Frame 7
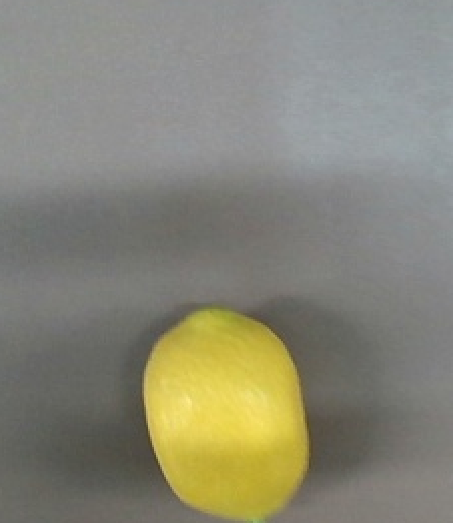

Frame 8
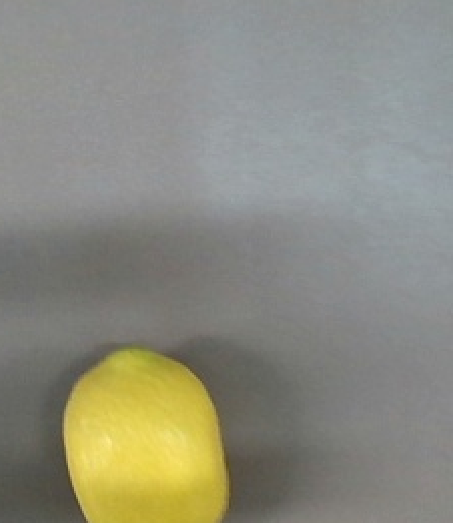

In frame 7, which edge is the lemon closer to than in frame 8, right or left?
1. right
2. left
1
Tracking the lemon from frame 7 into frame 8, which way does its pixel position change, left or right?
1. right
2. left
2
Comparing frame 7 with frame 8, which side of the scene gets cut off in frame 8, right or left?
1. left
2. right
1
